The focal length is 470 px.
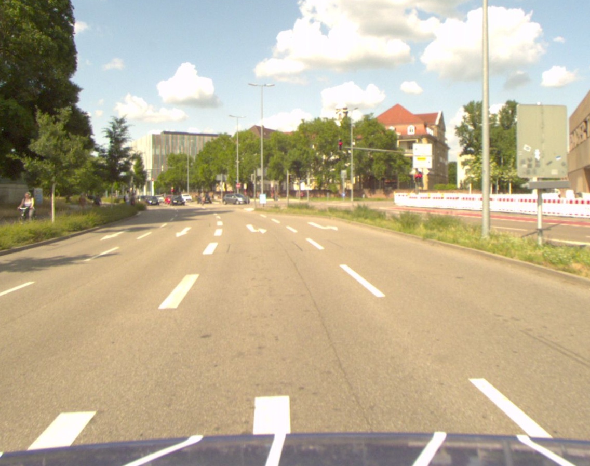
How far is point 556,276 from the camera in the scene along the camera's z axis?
26.2 ft

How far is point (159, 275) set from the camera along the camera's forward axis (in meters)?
10.2

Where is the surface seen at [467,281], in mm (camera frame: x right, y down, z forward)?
(2934, 816, 8309)

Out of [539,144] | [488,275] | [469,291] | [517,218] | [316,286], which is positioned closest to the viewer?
[469,291]

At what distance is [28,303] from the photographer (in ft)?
25.5

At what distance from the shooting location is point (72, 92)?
2867 cm

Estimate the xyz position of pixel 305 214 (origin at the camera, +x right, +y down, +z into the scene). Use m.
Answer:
(0.53, -1.18, 29.65)

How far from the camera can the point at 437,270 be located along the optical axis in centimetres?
957

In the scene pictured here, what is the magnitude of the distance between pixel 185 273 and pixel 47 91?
2382 cm

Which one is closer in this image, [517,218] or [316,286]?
[316,286]

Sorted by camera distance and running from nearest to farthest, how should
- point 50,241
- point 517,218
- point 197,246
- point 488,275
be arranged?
point 488,275, point 197,246, point 50,241, point 517,218

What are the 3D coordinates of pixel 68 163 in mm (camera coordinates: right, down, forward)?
(-9240, -2800, 18702)

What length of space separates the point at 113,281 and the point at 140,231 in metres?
13.1

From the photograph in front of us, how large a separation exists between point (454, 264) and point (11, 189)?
43.2 meters

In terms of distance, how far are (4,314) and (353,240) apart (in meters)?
10.6

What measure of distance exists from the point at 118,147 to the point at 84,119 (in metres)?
4.64

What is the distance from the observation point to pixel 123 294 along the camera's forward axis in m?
8.17

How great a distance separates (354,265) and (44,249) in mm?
11136

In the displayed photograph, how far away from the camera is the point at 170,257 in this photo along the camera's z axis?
1272 centimetres

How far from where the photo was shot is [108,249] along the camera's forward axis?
1548cm

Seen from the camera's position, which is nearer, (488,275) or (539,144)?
(488,275)

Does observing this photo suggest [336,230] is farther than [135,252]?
Yes

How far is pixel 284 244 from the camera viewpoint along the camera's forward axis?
48.9ft
